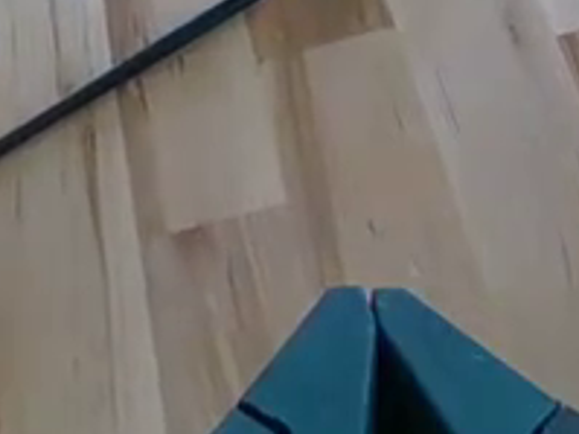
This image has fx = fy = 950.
Prompt: Check the photo: how much farther is the spot at column 260, row 289 than the spot at column 379, row 403, in cm? Just the number.
Response: 16.6

Prompt: From the spot at column 144, row 214, how far is the spot at column 260, row 289, in cm? Just the number.
Response: 4.2

Prompt: the spot at column 135, row 307 further than 60 centimetres from cam
Response: Nope.

Prompt: Tell me how far it is between the spot at column 135, row 307 and the spot at column 234, row 74. Answer in cm. Just the number.
Response: 7.7

Prompt: Distance of the spot at column 144, row 214 from the lens, in cm? Just the number.
Response: 26.7

Prompt: what depth is the spot at column 251, row 80 at
Answer in cm. Just the number.
Response: 28.2

Prompt: Distance between the spot at column 359, row 263 and the spot at column 379, row 403 please
Answer in cm. Just the number.
Response: 16.5

